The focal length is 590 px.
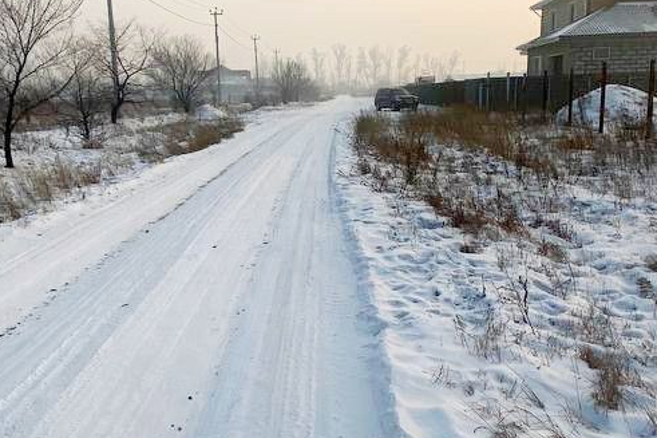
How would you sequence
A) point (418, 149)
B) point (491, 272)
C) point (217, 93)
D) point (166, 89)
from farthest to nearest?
point (217, 93) → point (166, 89) → point (418, 149) → point (491, 272)

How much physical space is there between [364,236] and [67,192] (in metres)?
7.13

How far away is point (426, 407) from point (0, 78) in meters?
20.2

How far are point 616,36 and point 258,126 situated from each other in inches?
751

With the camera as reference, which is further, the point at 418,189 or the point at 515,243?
the point at 418,189

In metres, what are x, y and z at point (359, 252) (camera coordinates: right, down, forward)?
(0.36, 0.40, 6.99)

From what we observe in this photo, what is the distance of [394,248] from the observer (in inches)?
283

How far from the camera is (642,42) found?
29.9 meters

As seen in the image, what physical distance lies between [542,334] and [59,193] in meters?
9.97

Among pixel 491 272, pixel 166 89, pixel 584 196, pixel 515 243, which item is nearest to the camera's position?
pixel 491 272

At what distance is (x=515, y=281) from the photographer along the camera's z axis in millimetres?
5867

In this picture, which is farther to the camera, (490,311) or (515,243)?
(515,243)

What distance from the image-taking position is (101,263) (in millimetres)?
6836

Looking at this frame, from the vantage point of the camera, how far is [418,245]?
728cm

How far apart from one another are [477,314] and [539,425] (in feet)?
5.75

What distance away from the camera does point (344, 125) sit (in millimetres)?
30399

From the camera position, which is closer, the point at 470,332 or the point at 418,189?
the point at 470,332

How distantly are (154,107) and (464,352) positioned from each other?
49.5m

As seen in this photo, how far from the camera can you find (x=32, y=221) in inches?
357

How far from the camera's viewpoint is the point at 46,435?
3375 mm

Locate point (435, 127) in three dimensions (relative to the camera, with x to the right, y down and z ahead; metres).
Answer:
(3.90, -3.32, 21.64)

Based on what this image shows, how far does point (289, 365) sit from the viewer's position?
4253 millimetres

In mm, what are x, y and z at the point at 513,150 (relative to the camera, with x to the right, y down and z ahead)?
(4615, -1707, 14888)
